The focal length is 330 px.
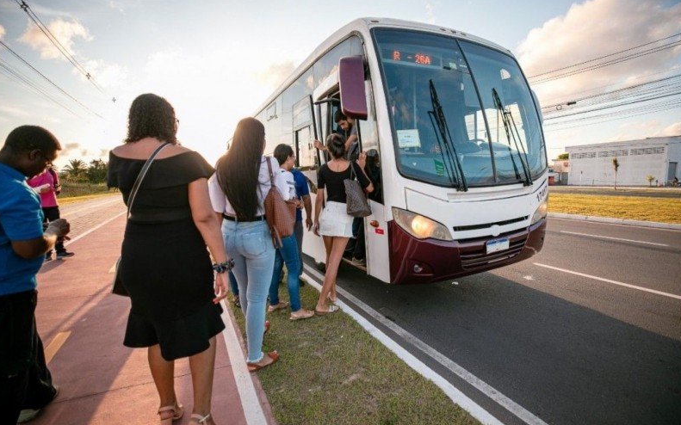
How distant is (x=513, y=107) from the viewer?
442 cm

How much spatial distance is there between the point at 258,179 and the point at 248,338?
1.43m

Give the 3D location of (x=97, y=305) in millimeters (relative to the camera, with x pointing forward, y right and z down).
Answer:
(4827, -3615, 1390)

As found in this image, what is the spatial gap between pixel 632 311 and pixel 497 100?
10.3 feet

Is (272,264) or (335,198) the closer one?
(272,264)

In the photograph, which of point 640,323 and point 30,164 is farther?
point 640,323

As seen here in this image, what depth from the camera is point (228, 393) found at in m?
2.73

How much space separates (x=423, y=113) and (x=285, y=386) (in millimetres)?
3221

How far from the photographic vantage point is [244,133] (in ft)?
8.63

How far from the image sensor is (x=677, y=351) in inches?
123

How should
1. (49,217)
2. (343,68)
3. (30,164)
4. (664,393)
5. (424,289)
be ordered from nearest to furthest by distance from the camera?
(30,164) → (664,393) → (343,68) → (424,289) → (49,217)

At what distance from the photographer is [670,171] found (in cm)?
4939

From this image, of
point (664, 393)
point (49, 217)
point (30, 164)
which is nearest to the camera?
point (30, 164)

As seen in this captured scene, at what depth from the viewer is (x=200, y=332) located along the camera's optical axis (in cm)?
199

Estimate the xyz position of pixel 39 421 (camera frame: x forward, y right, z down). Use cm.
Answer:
(248, -230, 160)

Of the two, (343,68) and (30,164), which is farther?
(343,68)

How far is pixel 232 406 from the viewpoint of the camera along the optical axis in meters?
2.56

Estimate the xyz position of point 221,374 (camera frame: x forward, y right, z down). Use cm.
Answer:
(300, -110, 150)

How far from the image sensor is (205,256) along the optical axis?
2.02 m

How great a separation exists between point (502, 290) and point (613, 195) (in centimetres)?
2649

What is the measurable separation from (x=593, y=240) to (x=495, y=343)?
690 centimetres

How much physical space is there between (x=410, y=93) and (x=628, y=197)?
83.3ft

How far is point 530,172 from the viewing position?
13.9ft
